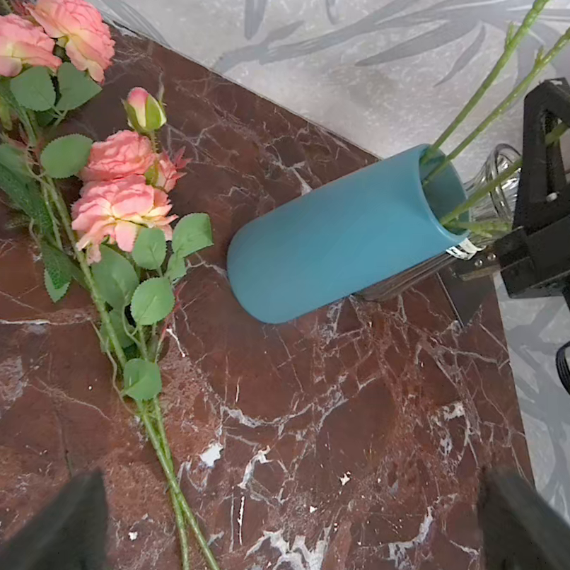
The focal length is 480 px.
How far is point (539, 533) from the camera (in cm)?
7.4
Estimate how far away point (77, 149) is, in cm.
36.1
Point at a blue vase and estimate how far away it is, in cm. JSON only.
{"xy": [360, 230], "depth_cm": 35.0}
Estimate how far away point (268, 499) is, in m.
0.41
